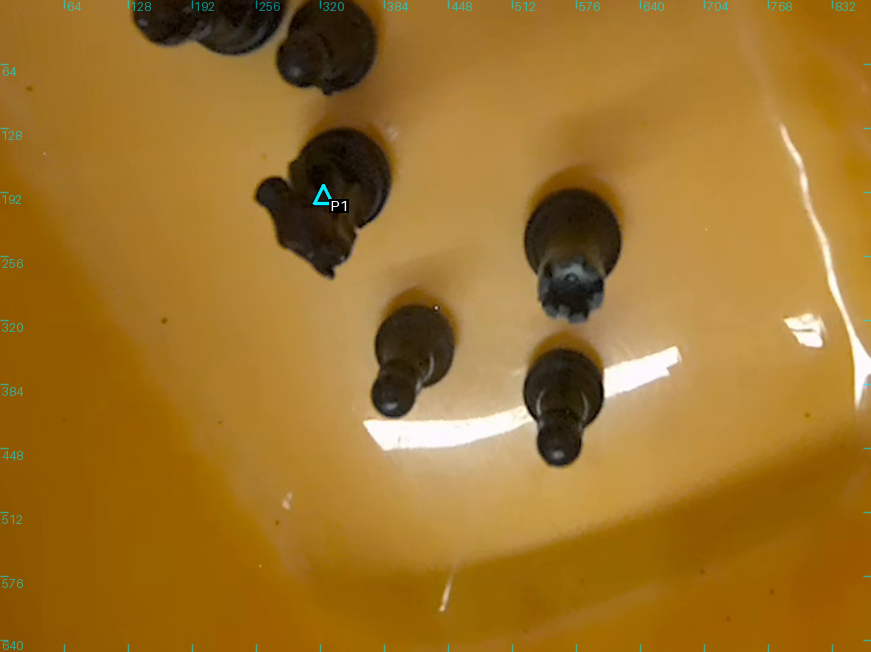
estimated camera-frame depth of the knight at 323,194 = 15.4 cm
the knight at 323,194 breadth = 1.7 cm
